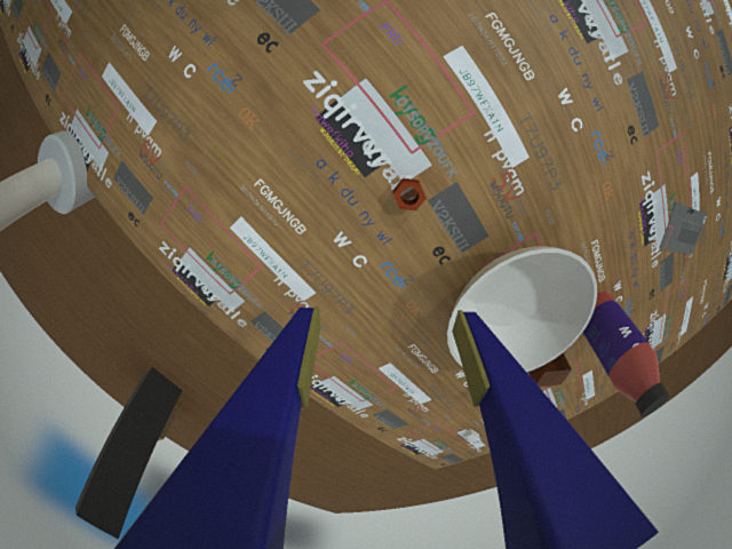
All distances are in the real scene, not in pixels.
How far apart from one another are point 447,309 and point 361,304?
2.96 inches

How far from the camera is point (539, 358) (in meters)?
0.231

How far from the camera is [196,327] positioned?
161.8 cm

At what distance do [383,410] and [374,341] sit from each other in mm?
128

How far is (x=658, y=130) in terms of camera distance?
5.37 inches

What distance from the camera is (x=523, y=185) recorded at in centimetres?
18.3

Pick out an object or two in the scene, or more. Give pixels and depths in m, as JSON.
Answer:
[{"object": "block", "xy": [551, 372], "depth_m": 0.255}, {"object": "nut", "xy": [408, 203], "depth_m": 0.192}, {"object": "card", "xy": [683, 229], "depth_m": 0.177}, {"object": "bottle", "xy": [625, 355], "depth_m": 0.170}, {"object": "plug", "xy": [472, 436], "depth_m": 0.361}, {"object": "bowl", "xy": [531, 302], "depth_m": 0.234}]

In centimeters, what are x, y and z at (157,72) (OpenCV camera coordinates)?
(-15.9, -15.4, 14.3)

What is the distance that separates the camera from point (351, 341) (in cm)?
27.4

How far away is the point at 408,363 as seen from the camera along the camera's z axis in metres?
0.288

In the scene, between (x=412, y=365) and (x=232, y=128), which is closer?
(x=232, y=128)

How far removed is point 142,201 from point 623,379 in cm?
44.4

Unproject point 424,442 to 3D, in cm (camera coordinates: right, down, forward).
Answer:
(9.1, 25.8, 39.3)

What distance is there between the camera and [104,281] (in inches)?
58.47

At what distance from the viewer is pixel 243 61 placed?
0.146 metres

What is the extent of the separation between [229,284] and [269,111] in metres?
0.154

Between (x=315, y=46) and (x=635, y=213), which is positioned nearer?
(x=315, y=46)

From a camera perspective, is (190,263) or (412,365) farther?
(412,365)
